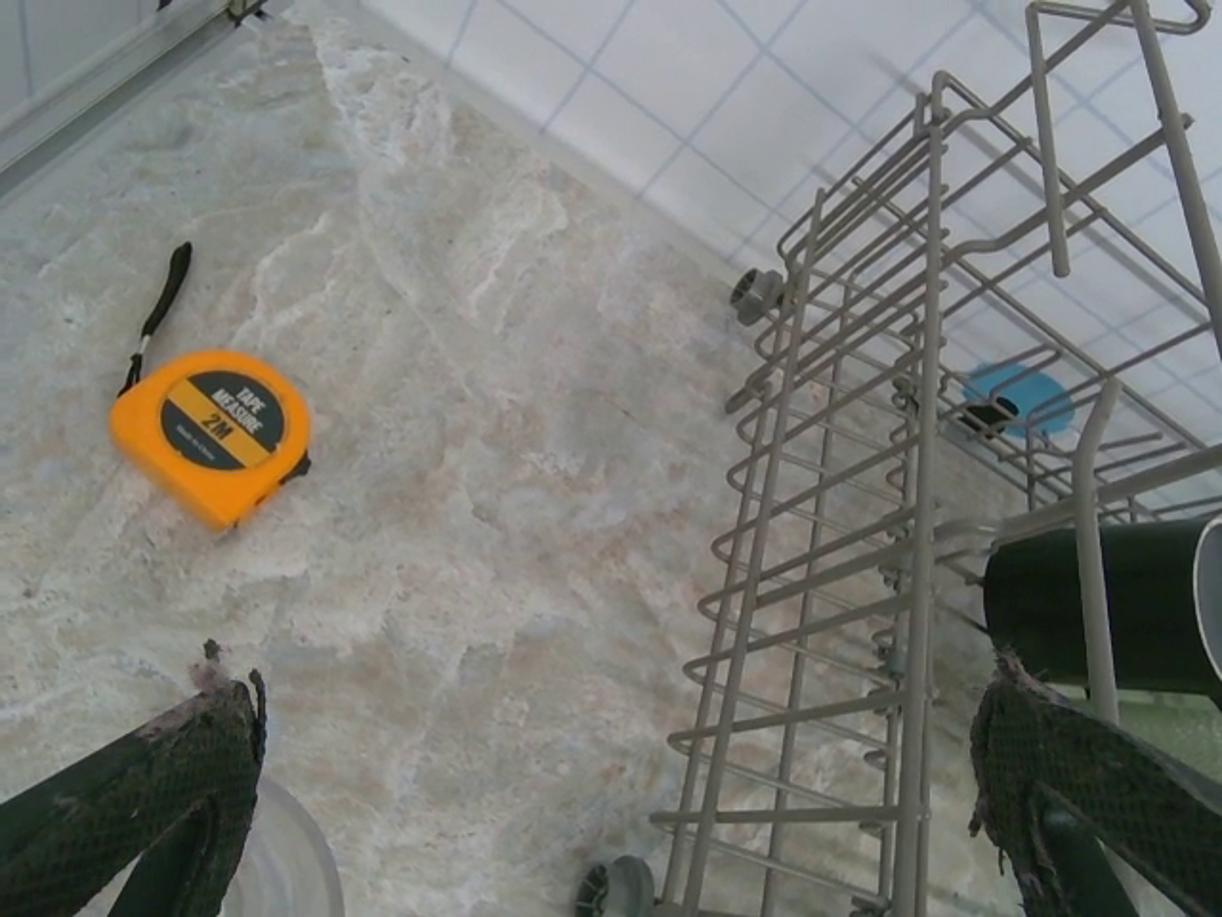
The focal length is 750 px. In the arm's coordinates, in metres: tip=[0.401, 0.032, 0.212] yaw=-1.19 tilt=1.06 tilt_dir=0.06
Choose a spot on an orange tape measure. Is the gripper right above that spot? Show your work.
Orange tape measure: at (212, 432)
Going straight down, the gripper lands at: (322, 812)
Offset right in the picture ≈ -0.063 m
Offset up in the picture ≈ 0.121 m
Picture right, in the arm's axes = (cos(yaw), sin(yaw)) = (cos(-1.19), sin(-1.19)) = (0.372, -0.928)
Picture up, in the arm's axes = (-sin(yaw), cos(yaw)) = (0.928, 0.372)
Move = offset right × picture right + offset up × picture up = -0.063 × (0.372, -0.928) + 0.121 × (0.928, 0.372) = (0.089, 0.103) m
Target = tip + move = (0.401, 0.032) + (0.089, 0.103) = (0.490, 0.135) m
Distance to move = √(0.089² + 0.103²) = 0.136 m
Lined up (within 0.02 m)? 0.136 ≥ 0.02, so no
